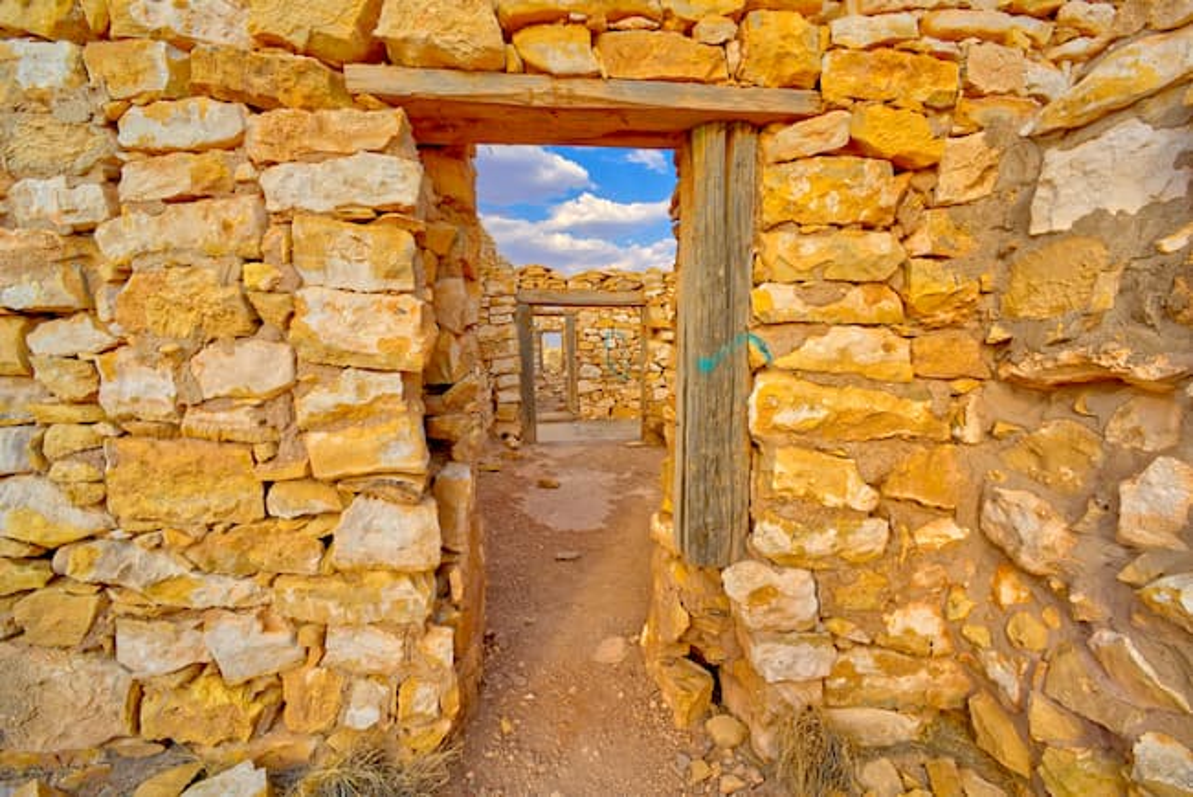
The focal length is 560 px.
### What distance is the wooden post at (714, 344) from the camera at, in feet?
Approximately 6.2 feet.

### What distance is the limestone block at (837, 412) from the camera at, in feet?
Approximately 6.0 feet.

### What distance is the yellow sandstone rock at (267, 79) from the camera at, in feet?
Approximately 5.3 feet.

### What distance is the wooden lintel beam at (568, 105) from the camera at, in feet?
Approximately 5.6 feet.

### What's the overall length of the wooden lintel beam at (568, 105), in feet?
Approximately 4.7 feet.

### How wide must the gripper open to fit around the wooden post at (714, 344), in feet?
Approximately 0.7 feet.

